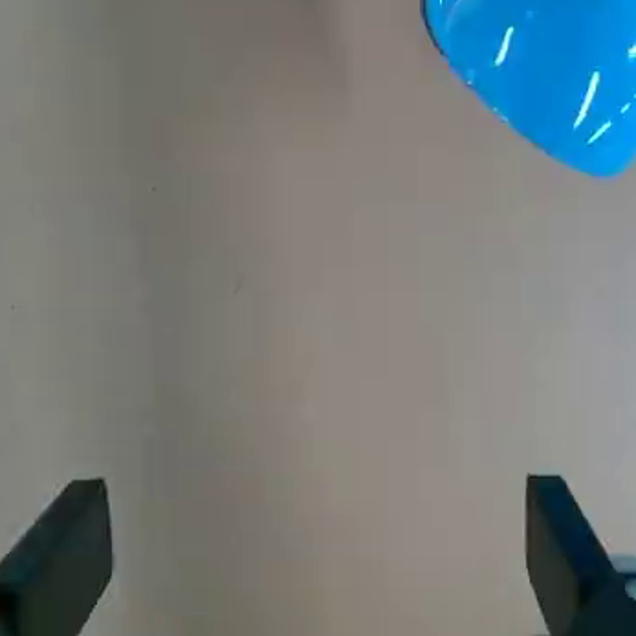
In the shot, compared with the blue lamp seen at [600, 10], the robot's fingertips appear lower.
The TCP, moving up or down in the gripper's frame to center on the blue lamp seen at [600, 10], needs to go 4.9 inches up.
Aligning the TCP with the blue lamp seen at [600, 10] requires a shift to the right.
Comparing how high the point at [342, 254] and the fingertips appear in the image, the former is higher.
